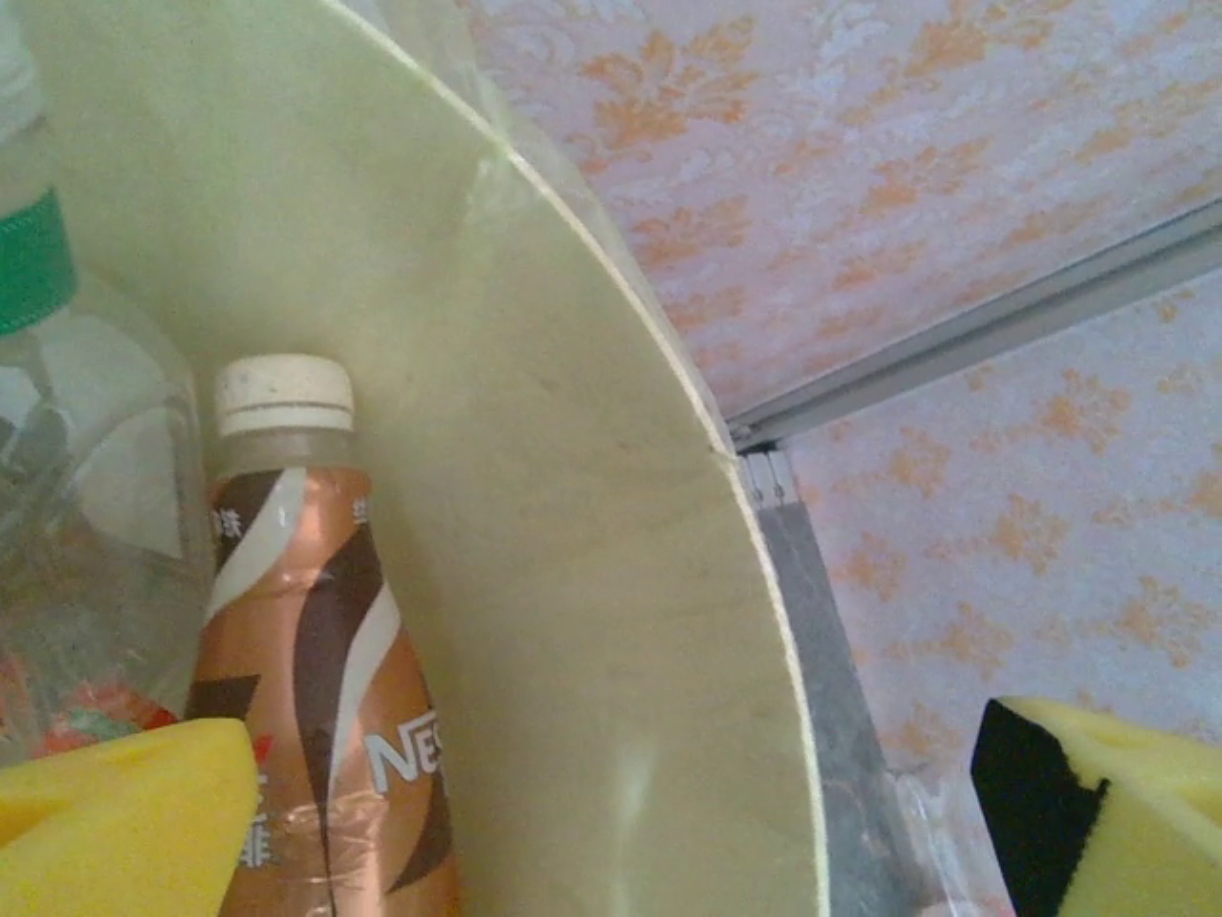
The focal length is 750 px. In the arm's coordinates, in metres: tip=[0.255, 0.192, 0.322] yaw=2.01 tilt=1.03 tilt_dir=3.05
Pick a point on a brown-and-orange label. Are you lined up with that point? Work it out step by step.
Brown-and-orange label: pixel (308, 658)
Going straight down, the gripper lands at: (336, 746)
Gap right in the picture ≈ -0.007 m
Gap up in the picture ≈ 0.019 m
Picture right, in the arm's axes = (cos(yaw), sin(yaw)) = (cos(2.01), sin(2.01)) = (-0.425, 0.905)
Picture up, in the arm's axes = (-sin(yaw), cos(yaw)) = (-0.905, -0.425)
Move = gap right × picture right + gap up × picture up = -0.007 × (-0.425, 0.905) + 0.019 × (-0.905, -0.425) = (-0.014, -0.014) m
New position = tip + move = (0.255, 0.192) + (-0.014, -0.014) = (0.241, 0.178) m
Length of the move = √((-0.014)² + (-0.014)²) = 0.01980 m
Lined up (within 0.02 m)? 0.01980 < 0.02, so yes
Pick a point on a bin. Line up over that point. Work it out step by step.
Bin: pixel (273, 172)
Going straight down, the gripper lands at: (336, 746)
Gap right in the picture ≈ -0.041 m
Gap up in the picture ≈ 0.103 m
Picture right, in the arm's axes = (cos(yaw), sin(yaw)) = (cos(2.01), sin(2.01)) = (-0.425, 0.905)
Picture up, in the arm's axes = (-sin(yaw), cos(yaw)) = (-0.905, -0.425)
Move = gap right × picture right + gap up × picture up = -0.041 × (-0.425, 0.905) + 0.103 × (-0.905, -0.425) = (-0.076, -0.081) m
New position = tip + move = (0.255, 0.192) + (-0.076, -0.081) = (0.179, 0.111) m
Length of the move = √((-0.076)² + (-0.081)²) = 0.111 m
Lined up to begin with (within 0.02 m)? 0.111 ≥ 0.02, so no
